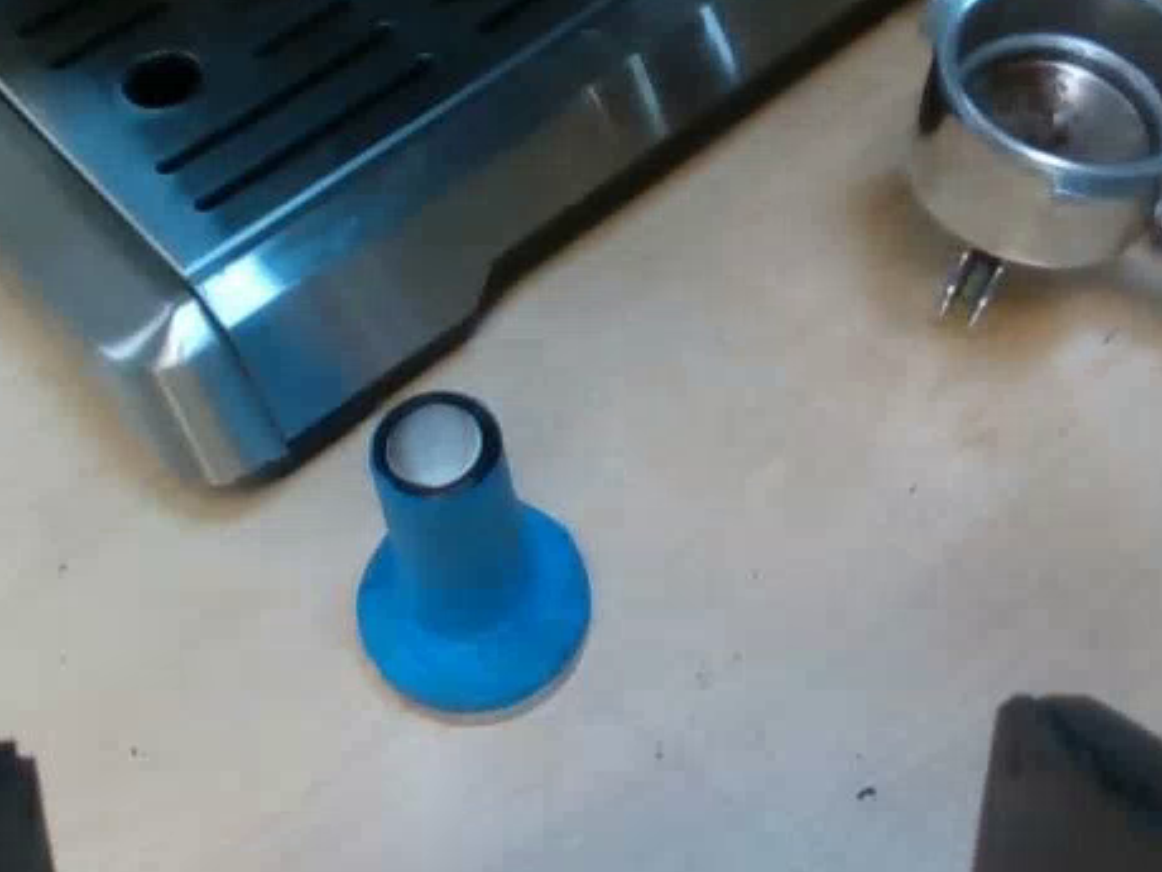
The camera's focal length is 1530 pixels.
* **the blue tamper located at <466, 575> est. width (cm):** 4.5
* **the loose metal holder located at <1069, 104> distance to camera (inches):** 13.4
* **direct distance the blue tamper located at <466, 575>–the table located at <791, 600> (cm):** 8.0
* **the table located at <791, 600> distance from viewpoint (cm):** 33.3
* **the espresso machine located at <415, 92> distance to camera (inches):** 13.8
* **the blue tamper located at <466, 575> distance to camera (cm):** 29.7
